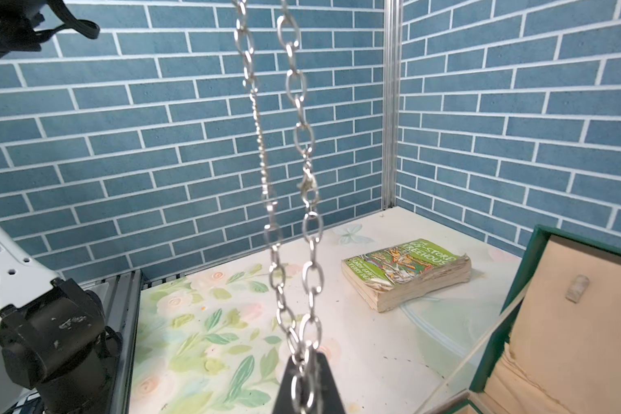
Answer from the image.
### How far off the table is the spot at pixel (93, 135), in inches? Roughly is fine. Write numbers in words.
eleven inches

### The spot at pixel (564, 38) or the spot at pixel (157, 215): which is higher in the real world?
the spot at pixel (564, 38)

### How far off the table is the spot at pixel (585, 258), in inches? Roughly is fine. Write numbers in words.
eight inches

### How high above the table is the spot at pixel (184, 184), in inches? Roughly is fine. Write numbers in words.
seven inches

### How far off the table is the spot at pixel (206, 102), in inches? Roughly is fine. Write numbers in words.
thirteen inches

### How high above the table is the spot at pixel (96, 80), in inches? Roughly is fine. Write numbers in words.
fifteen inches

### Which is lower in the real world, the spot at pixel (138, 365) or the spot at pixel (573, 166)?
the spot at pixel (138, 365)

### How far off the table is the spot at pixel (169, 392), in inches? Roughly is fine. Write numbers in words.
zero inches

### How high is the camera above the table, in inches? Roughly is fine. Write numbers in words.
thirteen inches

